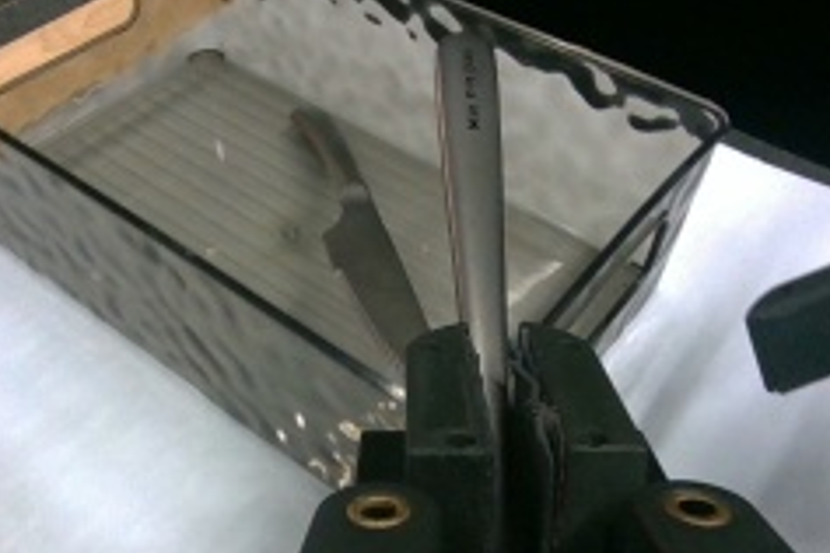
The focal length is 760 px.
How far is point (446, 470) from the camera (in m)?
0.078
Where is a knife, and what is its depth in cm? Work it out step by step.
Pixel: (362, 246)
Edge pixels: (327, 245), (378, 222)
Span in the image = sqrt((378 - 327)^2 + (245 - 222)^2) = 56 px
Actual span: about 2.3 cm
Depth = focal length * actual span / span in the image = 760 * 2.3 / 56 = 31.2 cm
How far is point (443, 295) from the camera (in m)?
0.295
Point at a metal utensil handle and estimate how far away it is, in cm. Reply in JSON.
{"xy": [464, 54], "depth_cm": 14.4}
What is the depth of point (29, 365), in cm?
26.8
